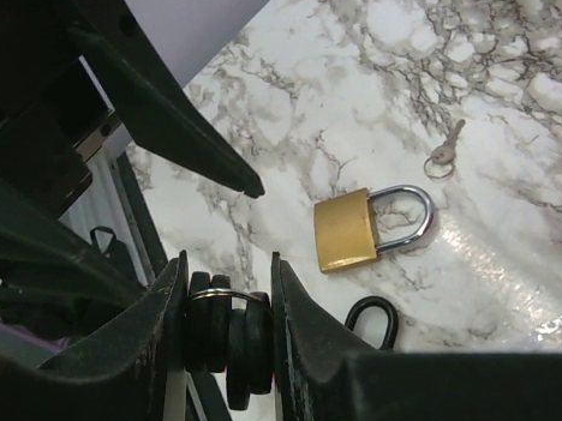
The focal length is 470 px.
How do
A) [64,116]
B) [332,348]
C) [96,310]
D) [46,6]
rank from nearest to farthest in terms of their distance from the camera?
[332,348] → [46,6] → [64,116] → [96,310]

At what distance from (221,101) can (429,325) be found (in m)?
0.379

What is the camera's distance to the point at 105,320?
47.7 cm

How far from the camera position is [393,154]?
1.394ft

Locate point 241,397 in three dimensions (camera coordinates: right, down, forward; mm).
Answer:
(-10, 48, 119)

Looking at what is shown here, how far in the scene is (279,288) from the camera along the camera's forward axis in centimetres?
11.5

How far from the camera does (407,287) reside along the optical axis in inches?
14.48

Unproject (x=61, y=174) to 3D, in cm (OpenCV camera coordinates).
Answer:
(-9.5, -1.6, 19.9)

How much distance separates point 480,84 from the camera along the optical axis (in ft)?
1.334

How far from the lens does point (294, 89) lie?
529 millimetres

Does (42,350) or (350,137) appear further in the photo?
(42,350)

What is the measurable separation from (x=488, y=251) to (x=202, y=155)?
9.67 inches

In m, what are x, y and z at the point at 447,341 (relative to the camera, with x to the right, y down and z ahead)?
(0.116, 0.092, 0.336)

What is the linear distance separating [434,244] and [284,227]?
14.4 centimetres

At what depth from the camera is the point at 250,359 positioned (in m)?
0.116

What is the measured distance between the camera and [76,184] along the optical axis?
0.207 m

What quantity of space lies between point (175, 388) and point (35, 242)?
0.078 meters

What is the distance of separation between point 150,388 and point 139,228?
1.729 feet

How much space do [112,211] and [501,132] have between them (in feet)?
1.558

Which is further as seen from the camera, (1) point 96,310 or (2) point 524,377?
(1) point 96,310

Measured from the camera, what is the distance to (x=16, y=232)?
0.143m

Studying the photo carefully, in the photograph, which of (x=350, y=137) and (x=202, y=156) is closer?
(x=202, y=156)

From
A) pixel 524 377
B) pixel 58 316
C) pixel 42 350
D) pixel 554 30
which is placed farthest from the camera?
pixel 42 350
